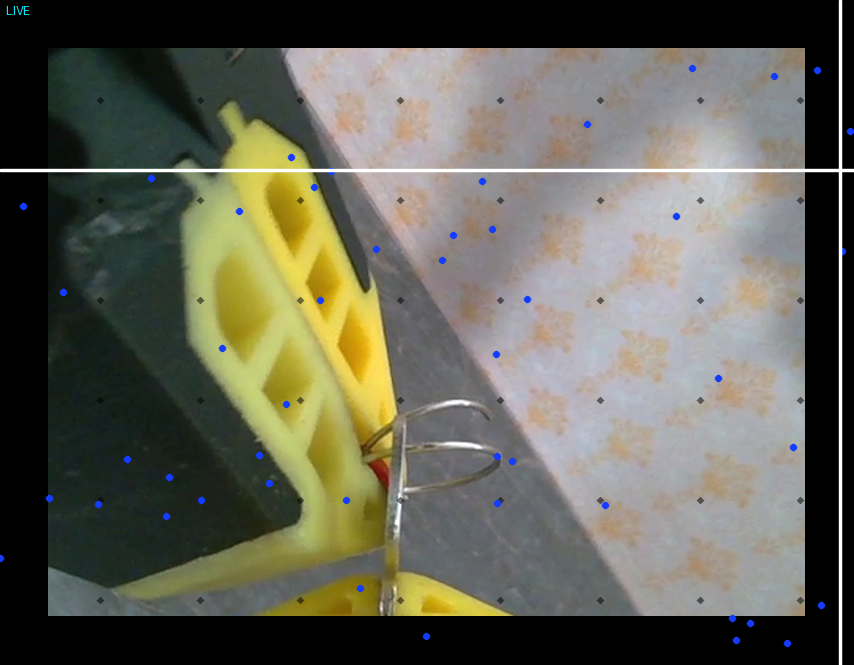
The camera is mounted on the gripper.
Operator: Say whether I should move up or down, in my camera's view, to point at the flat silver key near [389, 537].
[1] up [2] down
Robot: [1] up
